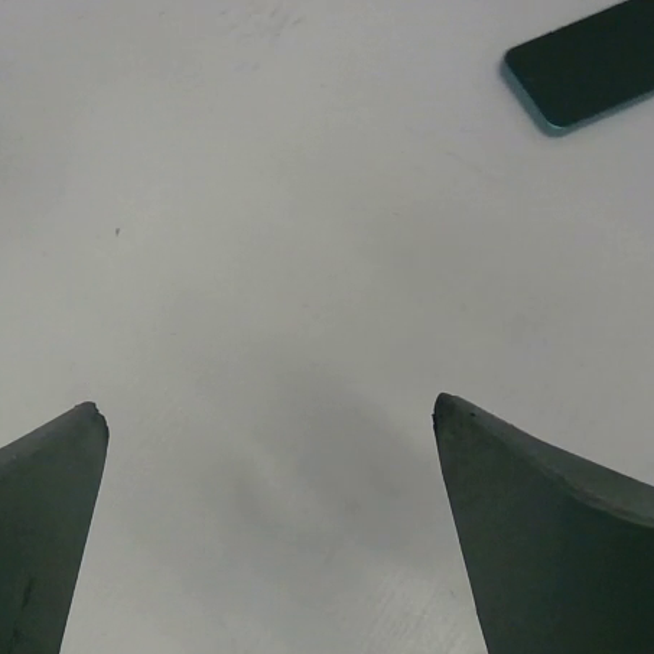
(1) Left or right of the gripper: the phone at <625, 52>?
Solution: For the phone at <625, 52>, it's right.
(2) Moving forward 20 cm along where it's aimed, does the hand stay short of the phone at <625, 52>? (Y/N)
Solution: Y
